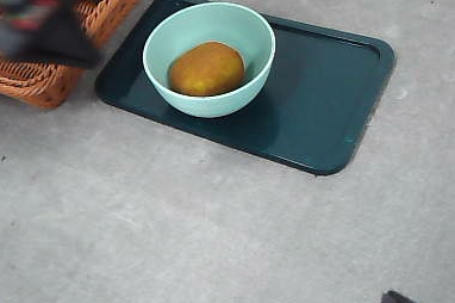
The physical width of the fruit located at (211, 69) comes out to 7.1 centimetres.
